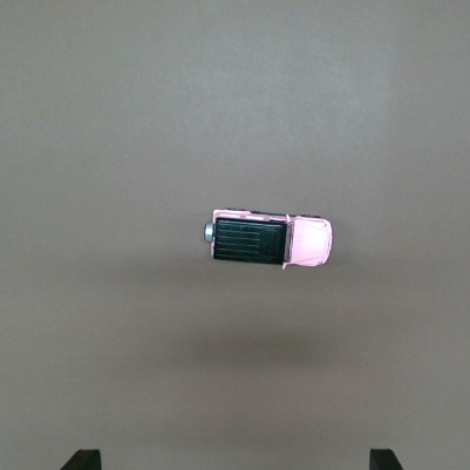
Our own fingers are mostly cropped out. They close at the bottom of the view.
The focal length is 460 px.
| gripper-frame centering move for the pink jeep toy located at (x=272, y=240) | right 1.7 cm; up 8.2 cm |
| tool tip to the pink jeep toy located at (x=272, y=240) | 30.5 cm |
